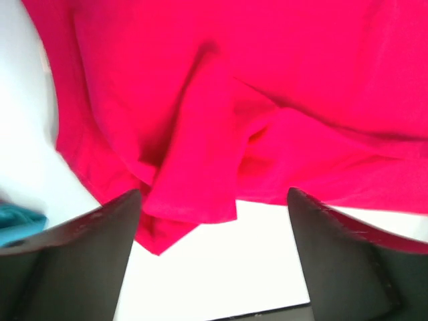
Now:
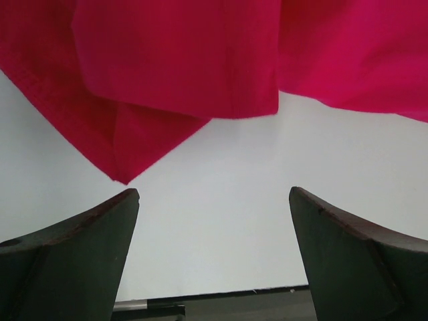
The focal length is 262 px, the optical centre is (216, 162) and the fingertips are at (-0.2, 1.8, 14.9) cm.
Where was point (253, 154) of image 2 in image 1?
[226, 234]
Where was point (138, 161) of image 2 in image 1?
[166, 245]
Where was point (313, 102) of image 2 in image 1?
[259, 203]
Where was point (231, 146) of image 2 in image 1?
[213, 232]
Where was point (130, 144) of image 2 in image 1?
[162, 237]
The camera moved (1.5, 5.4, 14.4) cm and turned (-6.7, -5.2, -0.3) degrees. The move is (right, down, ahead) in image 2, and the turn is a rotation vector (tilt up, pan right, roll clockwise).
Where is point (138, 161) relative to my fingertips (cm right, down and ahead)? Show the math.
In image 1: (166, 245)
Lens distortion: small
Corrected for the turn = (166, 245) rotated by (6.7, 5.2, 0.3) degrees = (191, 211)
Disparity in x = 191 - 138 = 53 px
Pixels from centre = 191 - 216 = -25 px
Depth = (focal length · move right - pixels from centre · move ahead) / disparity = (262 · 1.5 - (-25) · 14.4) / 53 = (393 - (-360)) / 53 = 753 / 53 = 14.2 cm
Right of the camera = (x - centre x) · depth / focal length = (138 - 216) · 14.2 / 262 = -4.2 cm
Down from the camera = (y - centre y) · depth / focal length = (161 - 162) · 14.2 / 262 = -0.1 cm
From the fingertips = (right, down, depth) - fingertips = (-4.2, -0.1, 14.2) - (-0.2, 1.8, 14.9) = (-4.0, -1.9, -0.7) cm
Is that point where the fingertips would close? maybe
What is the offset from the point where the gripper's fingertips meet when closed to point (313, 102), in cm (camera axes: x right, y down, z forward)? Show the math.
In image 1: (259, 203)
Lens distortion: small
Corrected for the turn = (259, 203) rotated by (6.7, 5.2, 0.3) degrees = (283, 173)
Disparity in y = 173 - 102 = 71 px
Pixels from centre = 173 - 162 = 11 px
Depth = (focal length · move down - pixels from centre · move ahead) / disparity = (262 · 5.4 - 11 · 14.4) / 71 = (1414.8 - 158.4) / 71 = 1256.4 / 71 = 17.7 cm
Right of the camera = (x - centre x) · depth / focal length = (313 - 216) · 17.7 / 262 = 6.6 cm
Down from the camera = (y - centre y) · depth / focal length = (102 - 162) · 17.7 / 262 = -4.1 cm
From the fingertips = (right, down, depth) - fingertips = (6.6, -4.1, 17.7) - (-0.2, 1.8, 14.9) = (6.8, -5.9, 2.8) cm
Is that point where the fingertips would close? no
